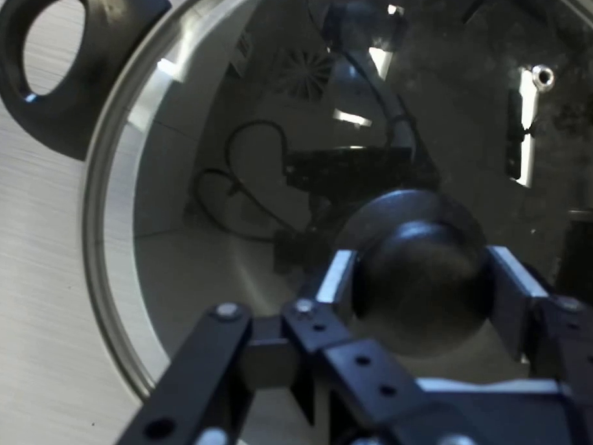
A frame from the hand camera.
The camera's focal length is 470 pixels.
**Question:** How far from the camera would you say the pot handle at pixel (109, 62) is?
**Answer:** 20.7 cm

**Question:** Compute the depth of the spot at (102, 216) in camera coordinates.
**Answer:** 20.9 cm

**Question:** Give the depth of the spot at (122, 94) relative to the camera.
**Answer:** 19.9 cm

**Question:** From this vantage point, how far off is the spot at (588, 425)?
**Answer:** 7.3 cm

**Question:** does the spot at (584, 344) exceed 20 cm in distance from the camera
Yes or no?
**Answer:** no

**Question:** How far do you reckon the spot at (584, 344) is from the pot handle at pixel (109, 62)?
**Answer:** 20.1 cm

